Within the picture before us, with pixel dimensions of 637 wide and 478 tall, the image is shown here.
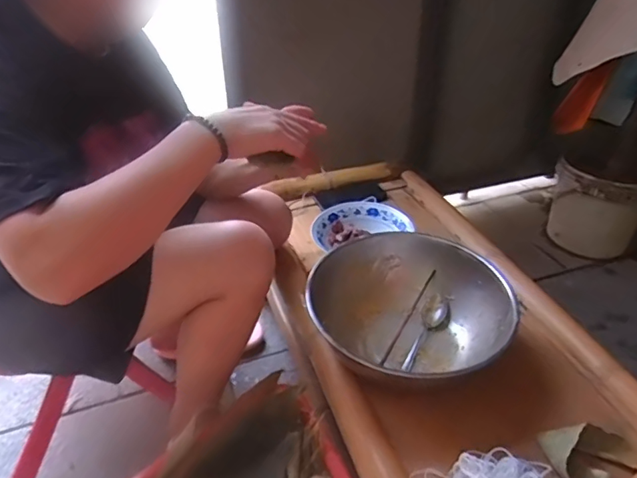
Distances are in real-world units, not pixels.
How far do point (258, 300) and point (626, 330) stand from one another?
1.034 meters

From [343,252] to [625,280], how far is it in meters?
1.008

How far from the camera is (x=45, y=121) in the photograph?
618 mm

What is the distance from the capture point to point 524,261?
1.626 m

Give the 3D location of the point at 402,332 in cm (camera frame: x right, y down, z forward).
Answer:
(14.4, 16.1, 87.0)

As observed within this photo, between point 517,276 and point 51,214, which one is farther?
point 517,276

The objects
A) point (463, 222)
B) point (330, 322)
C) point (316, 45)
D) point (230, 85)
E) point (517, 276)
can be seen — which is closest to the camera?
point (330, 322)

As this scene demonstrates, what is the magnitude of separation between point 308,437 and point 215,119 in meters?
0.442

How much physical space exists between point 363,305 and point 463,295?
171mm

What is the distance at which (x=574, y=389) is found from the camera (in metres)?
0.773

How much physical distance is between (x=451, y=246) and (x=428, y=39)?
1050 mm

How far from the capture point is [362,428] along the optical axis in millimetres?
712

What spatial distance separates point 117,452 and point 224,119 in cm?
76.5

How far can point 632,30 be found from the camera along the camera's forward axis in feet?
3.771

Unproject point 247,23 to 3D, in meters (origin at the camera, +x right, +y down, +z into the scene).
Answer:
(-0.242, -0.736, 1.726)

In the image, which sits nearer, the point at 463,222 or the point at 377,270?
the point at 377,270

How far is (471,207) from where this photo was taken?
1.736m

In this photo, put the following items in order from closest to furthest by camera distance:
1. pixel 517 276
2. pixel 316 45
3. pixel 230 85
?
pixel 517 276 → pixel 230 85 → pixel 316 45

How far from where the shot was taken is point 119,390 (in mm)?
1096

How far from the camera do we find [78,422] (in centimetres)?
104.7

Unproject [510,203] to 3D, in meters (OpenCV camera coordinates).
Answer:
(0.668, -0.124, 1.763)

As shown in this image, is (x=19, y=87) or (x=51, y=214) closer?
(x=51, y=214)

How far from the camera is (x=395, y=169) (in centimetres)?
128.7
